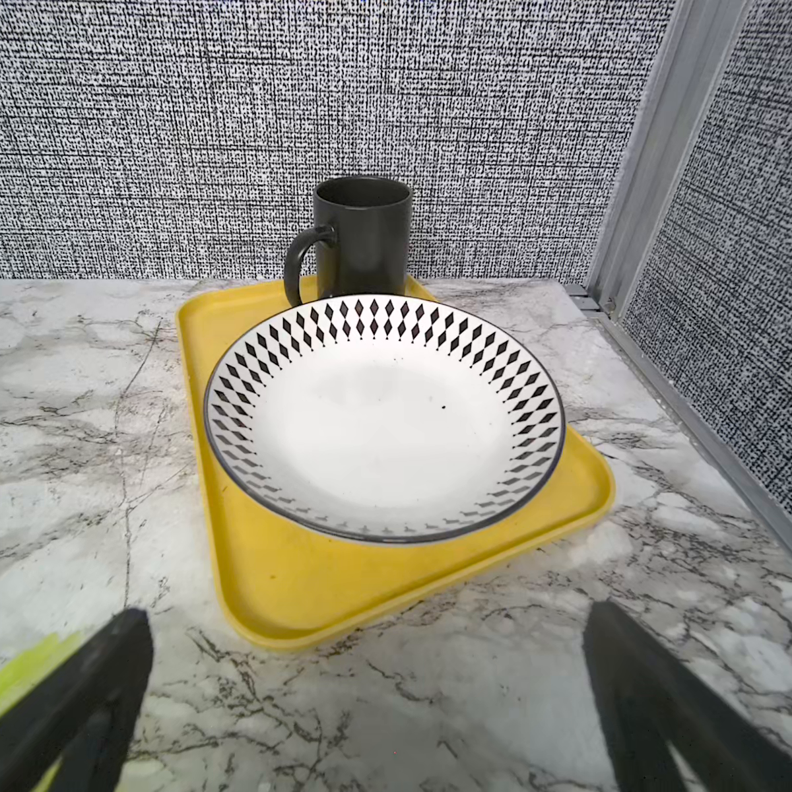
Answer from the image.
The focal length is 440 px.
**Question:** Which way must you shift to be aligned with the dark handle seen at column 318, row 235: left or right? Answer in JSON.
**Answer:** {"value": "left"}

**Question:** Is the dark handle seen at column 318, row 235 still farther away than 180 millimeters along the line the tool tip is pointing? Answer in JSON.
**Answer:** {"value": true}

